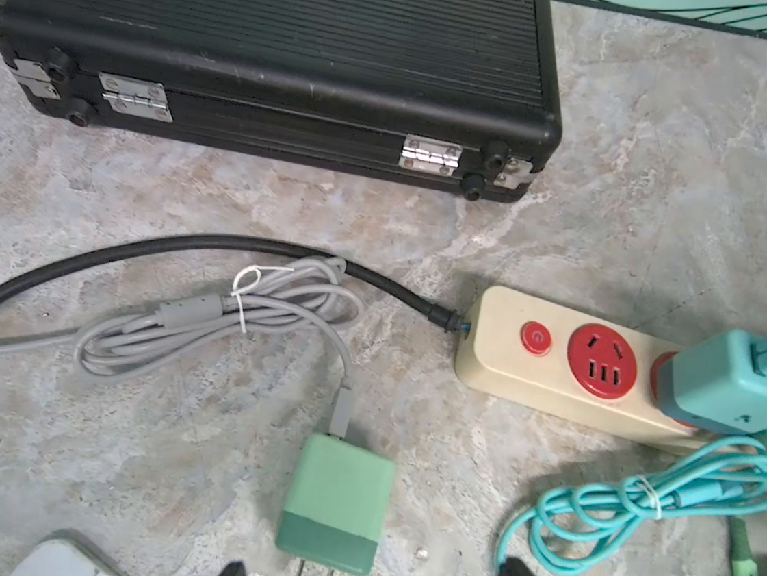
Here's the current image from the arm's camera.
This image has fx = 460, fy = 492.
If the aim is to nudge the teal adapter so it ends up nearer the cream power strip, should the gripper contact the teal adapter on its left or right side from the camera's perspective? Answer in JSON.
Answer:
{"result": "right"}
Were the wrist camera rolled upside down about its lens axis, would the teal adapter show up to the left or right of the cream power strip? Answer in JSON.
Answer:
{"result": "left"}
